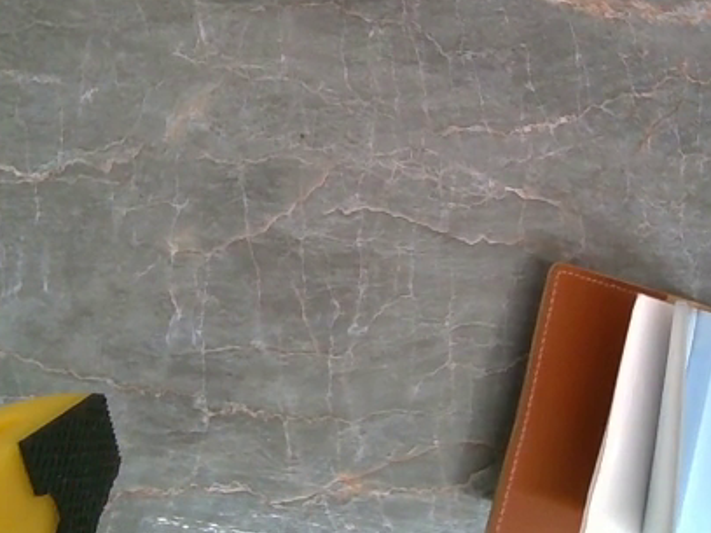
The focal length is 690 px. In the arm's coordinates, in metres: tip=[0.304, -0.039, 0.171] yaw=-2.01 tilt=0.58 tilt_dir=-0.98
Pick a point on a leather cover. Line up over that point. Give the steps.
Leather cover: pixel (586, 304)
Where the gripper would land: (309, 290)
Error right in the picture: about 0.102 m
Error up in the picture: about -0.008 m
Picture right, in the arm's axes = (cos(yaw), sin(yaw)) = (cos(-2.01), sin(-2.01)) = (-0.425, -0.905)
Picture up, in the arm's axes = (-sin(yaw), cos(yaw)) = (0.905, -0.425)
Move = error right * picture right + error up * picture up = 0.102 * (-0.425, -0.905) + (-0.008) * (0.905, -0.425) = (-0.051, -0.089) m
Goal = tip + move = (0.304, -0.039) + (-0.051, -0.089) = (0.253, -0.128) m
Distance to move = sqrt((-0.051)^2 + (-0.089)^2) = 0.103 m
Lined up before moving (within 0.02 m)? 0.103 >= 0.02, so no
